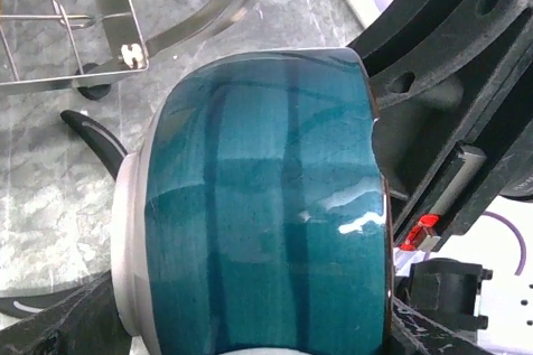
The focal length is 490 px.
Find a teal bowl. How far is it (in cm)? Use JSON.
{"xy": [252, 263], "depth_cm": 9.5}
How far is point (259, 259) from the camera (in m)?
0.094
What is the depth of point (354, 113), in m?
0.101
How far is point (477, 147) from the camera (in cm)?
17.0
